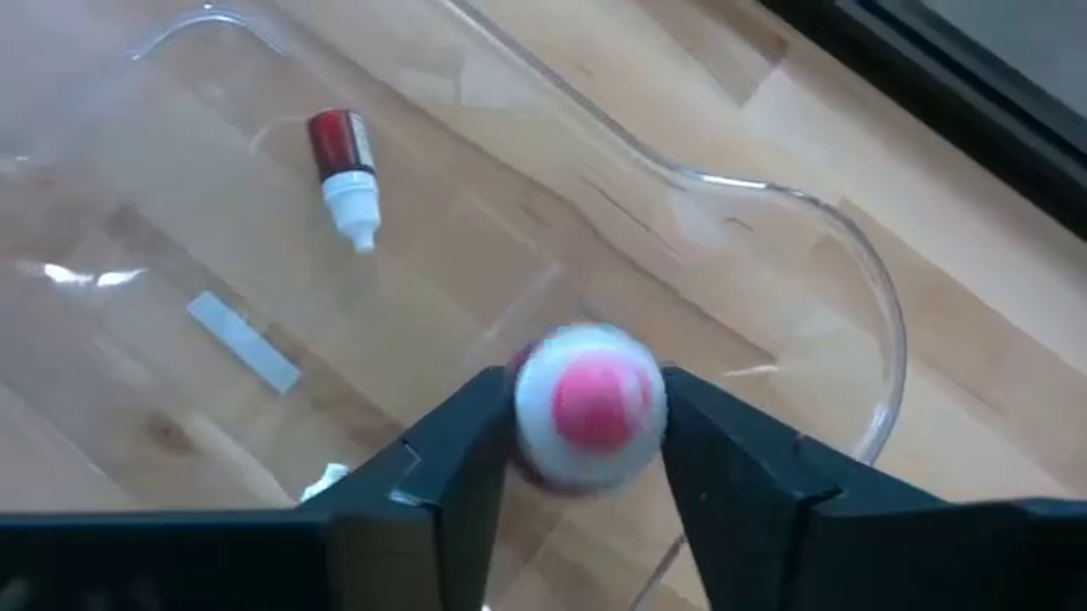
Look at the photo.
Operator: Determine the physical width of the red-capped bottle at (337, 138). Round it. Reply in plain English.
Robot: It measures about 2 centimeters.
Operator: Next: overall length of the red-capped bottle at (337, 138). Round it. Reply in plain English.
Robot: That's around 5 centimeters.
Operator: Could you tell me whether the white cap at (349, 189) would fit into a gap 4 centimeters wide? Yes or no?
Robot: Yes.
